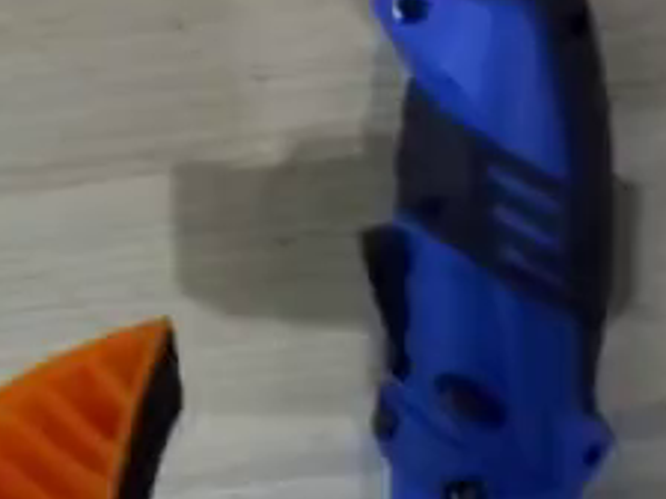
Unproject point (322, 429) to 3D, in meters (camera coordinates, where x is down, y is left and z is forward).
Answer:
(0.047, 0.003, 0.284)

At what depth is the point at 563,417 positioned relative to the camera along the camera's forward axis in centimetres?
23.7

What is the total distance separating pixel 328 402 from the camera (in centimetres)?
28.1

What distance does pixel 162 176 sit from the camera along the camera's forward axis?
10.40 inches

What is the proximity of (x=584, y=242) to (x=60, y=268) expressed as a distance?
0.426 ft

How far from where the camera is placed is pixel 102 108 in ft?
0.854

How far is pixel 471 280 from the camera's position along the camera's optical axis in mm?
227

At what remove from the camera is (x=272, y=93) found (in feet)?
0.835

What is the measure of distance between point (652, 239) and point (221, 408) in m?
0.118

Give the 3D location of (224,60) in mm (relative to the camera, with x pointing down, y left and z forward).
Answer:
(-43, 24, 253)

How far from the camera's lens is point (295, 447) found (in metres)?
0.286

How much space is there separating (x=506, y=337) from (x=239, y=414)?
87 millimetres

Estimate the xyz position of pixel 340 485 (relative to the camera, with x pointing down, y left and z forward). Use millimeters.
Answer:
(64, -2, 289)

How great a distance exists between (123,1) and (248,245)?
6.2cm

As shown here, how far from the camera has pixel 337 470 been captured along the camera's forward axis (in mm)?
288

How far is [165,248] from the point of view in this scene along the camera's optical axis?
10.64 inches

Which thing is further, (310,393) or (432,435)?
(310,393)

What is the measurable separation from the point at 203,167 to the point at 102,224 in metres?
0.029

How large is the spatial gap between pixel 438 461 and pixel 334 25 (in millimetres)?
101
